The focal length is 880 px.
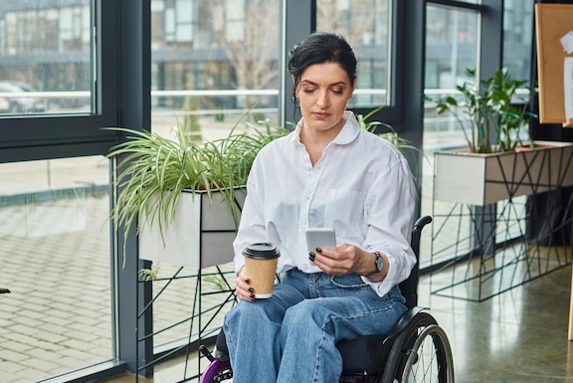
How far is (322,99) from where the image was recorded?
2278 mm

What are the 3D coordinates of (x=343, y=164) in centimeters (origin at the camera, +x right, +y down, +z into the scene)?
(15, -7, 231)

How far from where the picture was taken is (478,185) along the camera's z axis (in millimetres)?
4426

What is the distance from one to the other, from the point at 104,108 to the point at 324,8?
1521mm

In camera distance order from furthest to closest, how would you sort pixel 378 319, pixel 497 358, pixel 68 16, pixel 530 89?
1. pixel 530 89
2. pixel 497 358
3. pixel 68 16
4. pixel 378 319

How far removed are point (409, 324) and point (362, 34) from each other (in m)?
2.65

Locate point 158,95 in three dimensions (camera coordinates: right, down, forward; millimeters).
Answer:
(-487, -364, 3349)

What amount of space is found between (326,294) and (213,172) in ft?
2.41

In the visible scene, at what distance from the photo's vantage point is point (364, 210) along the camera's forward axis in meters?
2.28

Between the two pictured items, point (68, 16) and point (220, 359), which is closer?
point (220, 359)

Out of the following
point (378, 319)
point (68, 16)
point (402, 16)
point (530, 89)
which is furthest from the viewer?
point (530, 89)

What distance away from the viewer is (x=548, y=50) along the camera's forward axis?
3.91 metres

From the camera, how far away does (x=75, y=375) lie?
10.3 feet

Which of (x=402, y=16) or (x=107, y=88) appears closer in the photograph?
(x=107, y=88)

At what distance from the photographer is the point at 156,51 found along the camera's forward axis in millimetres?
3342

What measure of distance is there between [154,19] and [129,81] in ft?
1.13

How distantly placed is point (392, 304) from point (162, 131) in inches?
57.3

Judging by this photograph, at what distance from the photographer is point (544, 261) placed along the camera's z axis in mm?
5473

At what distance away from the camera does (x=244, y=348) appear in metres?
2.08

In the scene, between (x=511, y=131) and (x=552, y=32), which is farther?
(x=511, y=131)

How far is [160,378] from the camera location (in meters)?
3.26

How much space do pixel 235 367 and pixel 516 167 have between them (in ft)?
9.67

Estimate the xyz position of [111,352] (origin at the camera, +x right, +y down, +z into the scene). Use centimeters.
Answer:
(-66, 61, 330)
